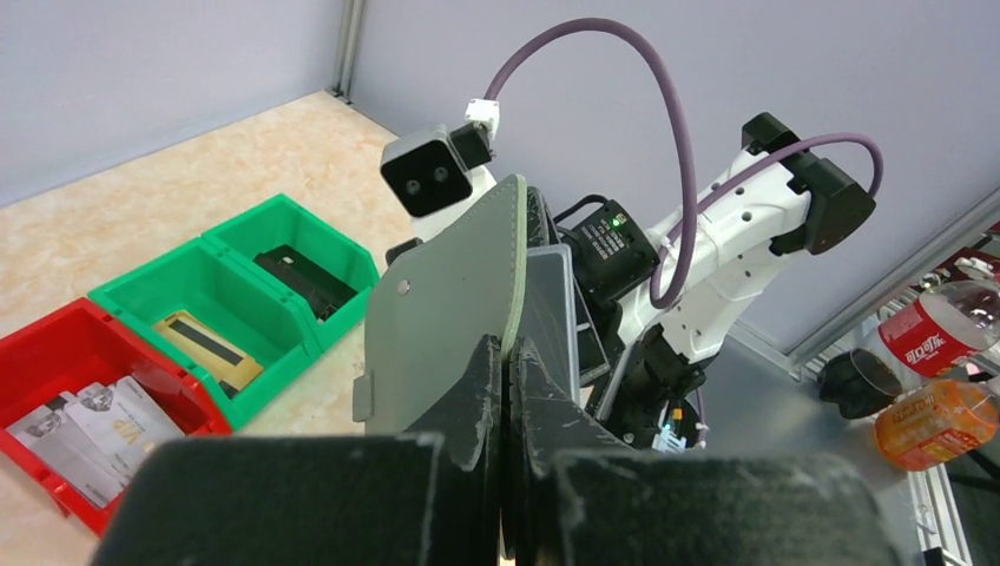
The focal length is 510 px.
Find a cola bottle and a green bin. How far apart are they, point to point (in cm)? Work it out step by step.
Cola bottle: at (946, 327), depth ≈ 71.8 cm
Green bin: at (192, 282), depth ≈ 56.7 cm
Offset across the image ≈ 98.0 cm
Depth offset = 71.8 - 56.7 = 15.1 cm
Distance = sqrt(offset across the image^2 + depth offset^2) = sqrt(98.0^2 + 15.1^2) = 99.2 cm
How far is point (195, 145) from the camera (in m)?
0.754
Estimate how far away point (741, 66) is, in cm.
72.9
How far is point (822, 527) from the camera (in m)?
0.030
